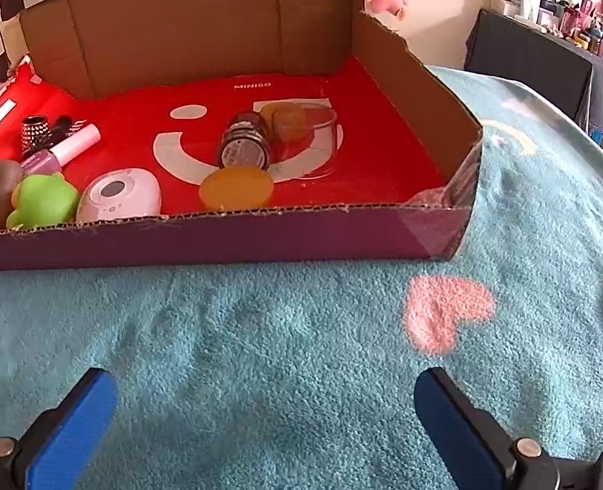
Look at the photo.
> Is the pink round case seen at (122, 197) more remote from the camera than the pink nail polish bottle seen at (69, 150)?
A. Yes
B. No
B. No
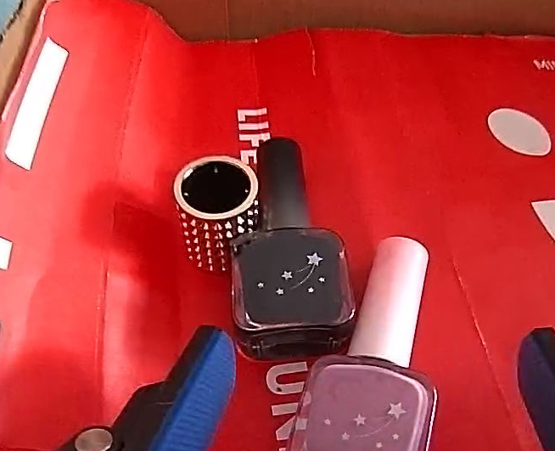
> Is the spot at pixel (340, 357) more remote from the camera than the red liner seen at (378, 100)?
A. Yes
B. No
B. No
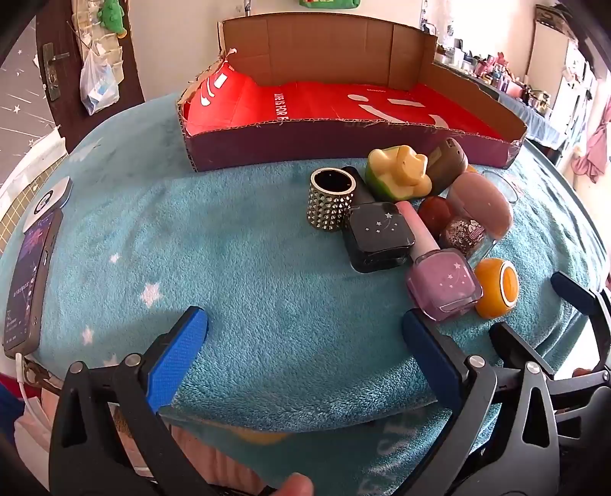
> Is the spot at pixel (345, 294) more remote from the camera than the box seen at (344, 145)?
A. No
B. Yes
A. No
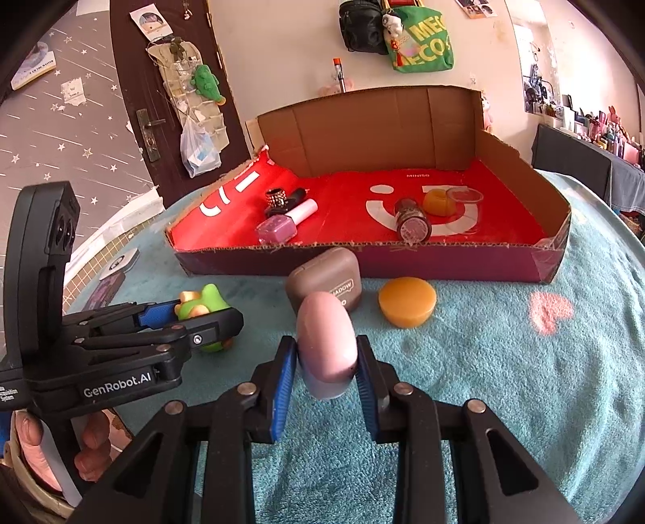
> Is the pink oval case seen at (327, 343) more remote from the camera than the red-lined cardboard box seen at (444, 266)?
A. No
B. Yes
A. No
